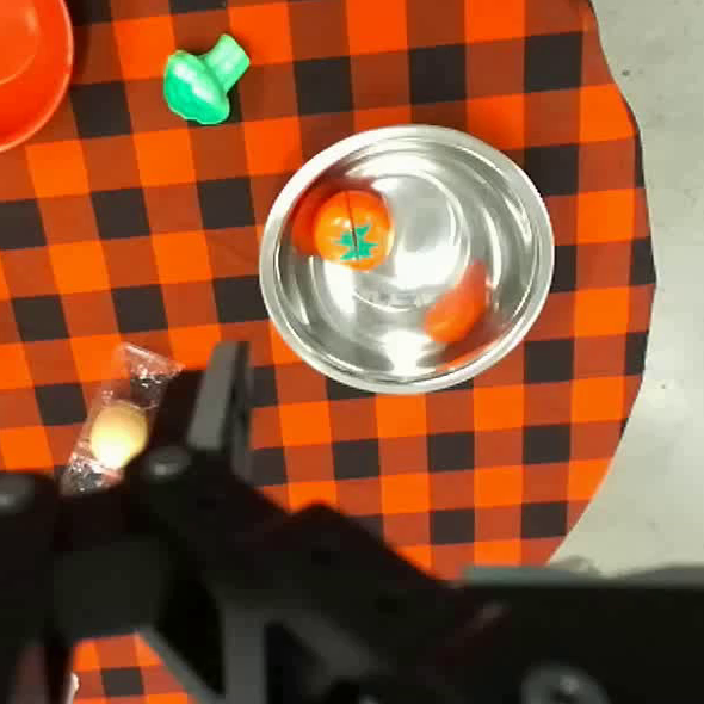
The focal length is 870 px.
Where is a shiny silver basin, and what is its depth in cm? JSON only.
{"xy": [434, 227], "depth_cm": 65.8}
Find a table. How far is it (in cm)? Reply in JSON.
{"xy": [394, 476], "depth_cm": 76.1}
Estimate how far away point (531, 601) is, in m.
0.09
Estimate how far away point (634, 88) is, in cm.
137.9
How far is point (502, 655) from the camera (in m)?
0.08
